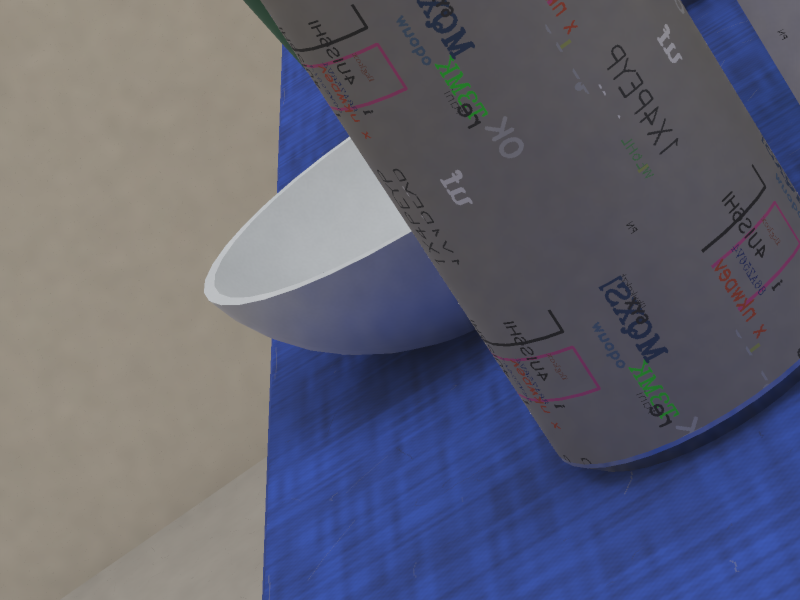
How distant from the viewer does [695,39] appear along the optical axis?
1.702ft

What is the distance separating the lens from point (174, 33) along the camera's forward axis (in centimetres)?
354.6

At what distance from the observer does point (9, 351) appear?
357.5 centimetres

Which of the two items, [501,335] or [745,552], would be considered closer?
[745,552]

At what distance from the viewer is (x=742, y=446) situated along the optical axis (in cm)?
51.2

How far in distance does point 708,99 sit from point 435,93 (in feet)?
0.172

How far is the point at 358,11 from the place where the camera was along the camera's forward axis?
496mm

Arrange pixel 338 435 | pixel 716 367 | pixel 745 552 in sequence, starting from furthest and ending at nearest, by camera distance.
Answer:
pixel 338 435, pixel 716 367, pixel 745 552

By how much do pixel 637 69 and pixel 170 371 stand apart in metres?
3.141

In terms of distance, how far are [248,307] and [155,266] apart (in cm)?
296.0

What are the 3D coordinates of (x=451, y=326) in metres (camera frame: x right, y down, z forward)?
(0.012, 0.006, 0.648)

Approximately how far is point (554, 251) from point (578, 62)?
35 mm

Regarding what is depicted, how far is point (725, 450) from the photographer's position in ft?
1.689

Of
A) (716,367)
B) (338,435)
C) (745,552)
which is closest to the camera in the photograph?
(745,552)

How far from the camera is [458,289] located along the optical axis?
0.528 meters

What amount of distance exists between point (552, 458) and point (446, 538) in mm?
27

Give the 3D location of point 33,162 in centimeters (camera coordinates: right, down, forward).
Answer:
(-46.2, -17.3, 353.8)

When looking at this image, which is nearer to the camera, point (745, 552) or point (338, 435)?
point (745, 552)

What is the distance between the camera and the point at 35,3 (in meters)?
3.503

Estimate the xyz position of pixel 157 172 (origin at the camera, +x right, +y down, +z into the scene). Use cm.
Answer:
(-30.8, -16.2, 357.3)

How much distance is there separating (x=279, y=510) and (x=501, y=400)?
0.059 m

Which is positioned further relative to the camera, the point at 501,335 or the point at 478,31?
the point at 501,335

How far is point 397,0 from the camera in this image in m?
0.493
